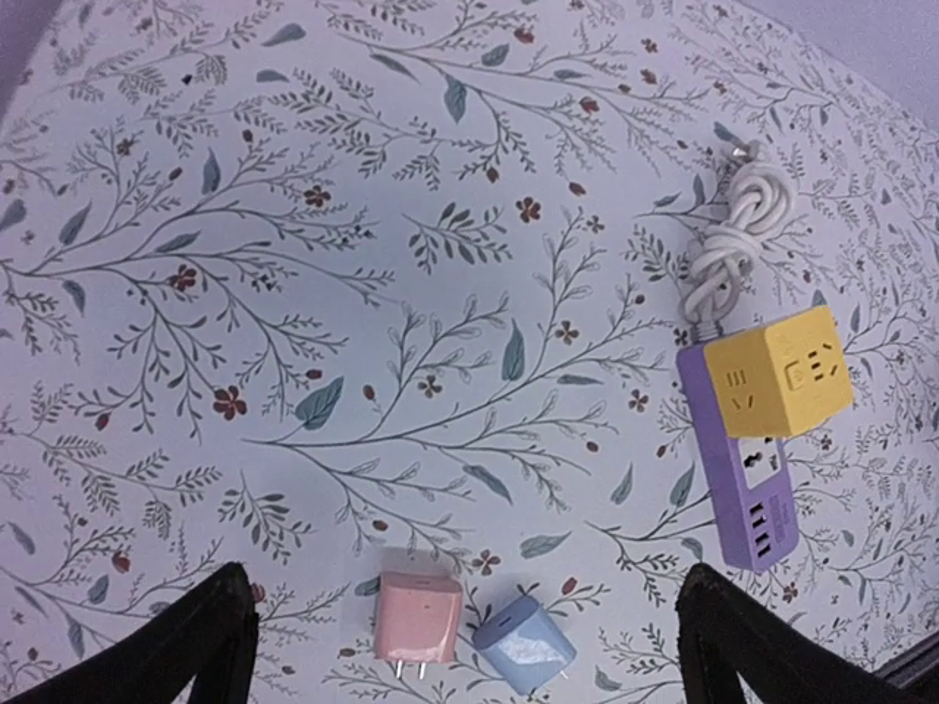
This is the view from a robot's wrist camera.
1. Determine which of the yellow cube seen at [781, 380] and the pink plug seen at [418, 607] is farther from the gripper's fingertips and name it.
yellow cube
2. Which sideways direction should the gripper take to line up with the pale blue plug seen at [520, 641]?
right
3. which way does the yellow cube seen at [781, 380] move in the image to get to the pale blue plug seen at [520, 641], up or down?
down
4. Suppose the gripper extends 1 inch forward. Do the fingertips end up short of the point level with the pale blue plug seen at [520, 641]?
yes
